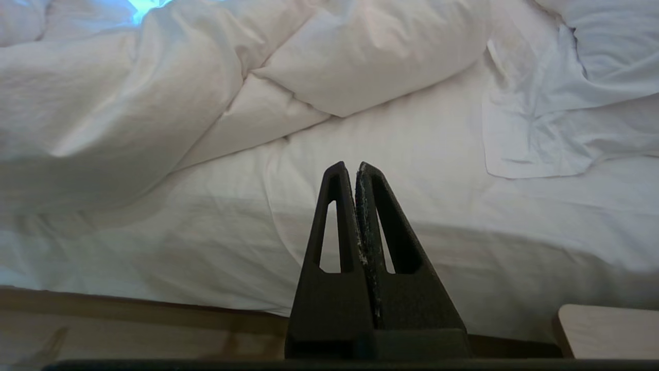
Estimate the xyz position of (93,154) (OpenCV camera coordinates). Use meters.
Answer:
(-0.238, -0.033, 0.334)

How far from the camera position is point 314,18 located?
47.4 centimetres

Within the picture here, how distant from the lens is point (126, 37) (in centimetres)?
38.9

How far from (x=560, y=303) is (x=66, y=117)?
0.595 m

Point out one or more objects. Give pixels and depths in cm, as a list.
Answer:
- duvet (154, 103): 35.8 cm

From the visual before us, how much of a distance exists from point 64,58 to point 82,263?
1.186 feet

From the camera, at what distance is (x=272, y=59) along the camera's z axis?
1.478 ft

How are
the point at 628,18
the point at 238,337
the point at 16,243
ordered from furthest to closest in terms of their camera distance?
the point at 238,337
the point at 16,243
the point at 628,18

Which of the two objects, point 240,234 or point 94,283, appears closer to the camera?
point 240,234

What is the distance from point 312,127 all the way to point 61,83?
0.291 m

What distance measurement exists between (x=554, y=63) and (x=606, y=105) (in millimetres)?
104

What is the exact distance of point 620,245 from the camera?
14.73 inches

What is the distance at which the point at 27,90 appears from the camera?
0.289 metres

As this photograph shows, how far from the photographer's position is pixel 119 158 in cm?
35.9

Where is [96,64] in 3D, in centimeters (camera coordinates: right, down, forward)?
(-23.8, -12.4, 33.6)

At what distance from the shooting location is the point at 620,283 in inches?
15.09

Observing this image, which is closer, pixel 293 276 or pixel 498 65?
pixel 293 276

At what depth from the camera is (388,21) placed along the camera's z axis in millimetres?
464
